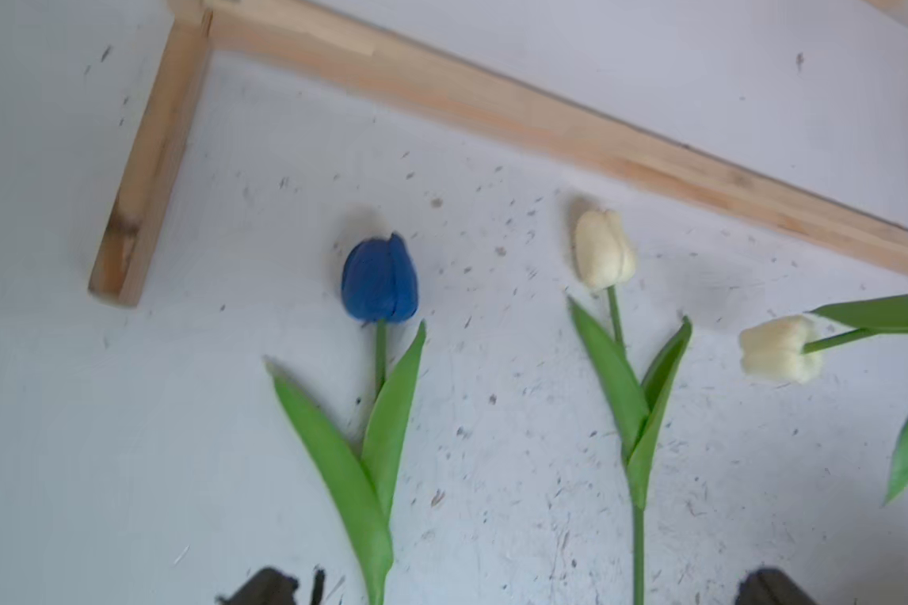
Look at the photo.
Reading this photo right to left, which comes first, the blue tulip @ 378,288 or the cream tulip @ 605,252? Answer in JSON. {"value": "the cream tulip"}
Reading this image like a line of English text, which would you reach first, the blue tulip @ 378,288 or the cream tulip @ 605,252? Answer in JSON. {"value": "the blue tulip"}
